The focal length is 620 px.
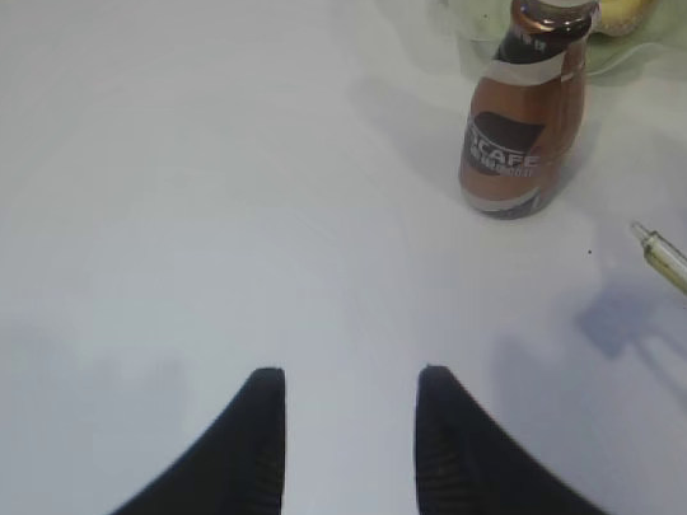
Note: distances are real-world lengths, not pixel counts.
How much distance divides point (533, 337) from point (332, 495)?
0.14 m

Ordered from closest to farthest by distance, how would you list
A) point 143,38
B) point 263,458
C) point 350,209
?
point 263,458 → point 350,209 → point 143,38

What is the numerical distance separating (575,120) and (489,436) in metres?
0.27

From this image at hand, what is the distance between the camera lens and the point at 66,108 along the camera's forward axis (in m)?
0.46

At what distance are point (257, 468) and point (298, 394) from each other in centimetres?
25.8

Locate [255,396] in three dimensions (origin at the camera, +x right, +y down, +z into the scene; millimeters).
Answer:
(-15, 23, 104)

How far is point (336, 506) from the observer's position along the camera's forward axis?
316 millimetres

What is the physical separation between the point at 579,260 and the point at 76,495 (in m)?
0.31

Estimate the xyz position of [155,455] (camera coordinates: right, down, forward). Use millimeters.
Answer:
(-99, 105, 334)

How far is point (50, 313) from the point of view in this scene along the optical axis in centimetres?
37.8

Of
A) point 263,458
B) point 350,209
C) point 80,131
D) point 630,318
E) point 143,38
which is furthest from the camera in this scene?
point 143,38

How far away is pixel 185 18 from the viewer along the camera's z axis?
49.4cm

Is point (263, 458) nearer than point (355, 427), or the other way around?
point (263, 458)

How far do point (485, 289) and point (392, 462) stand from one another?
0.11m

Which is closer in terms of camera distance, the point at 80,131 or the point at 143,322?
the point at 143,322

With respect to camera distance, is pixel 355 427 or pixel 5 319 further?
pixel 5 319

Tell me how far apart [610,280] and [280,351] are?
194 millimetres

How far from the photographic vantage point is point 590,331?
0.35 m

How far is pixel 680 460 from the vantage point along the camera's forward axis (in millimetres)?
316

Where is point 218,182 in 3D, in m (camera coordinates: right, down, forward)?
(-0.084, -0.050, 0.416)

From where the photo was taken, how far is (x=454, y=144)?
418 mm

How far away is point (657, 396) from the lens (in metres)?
0.33

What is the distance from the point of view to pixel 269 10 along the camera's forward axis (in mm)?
492
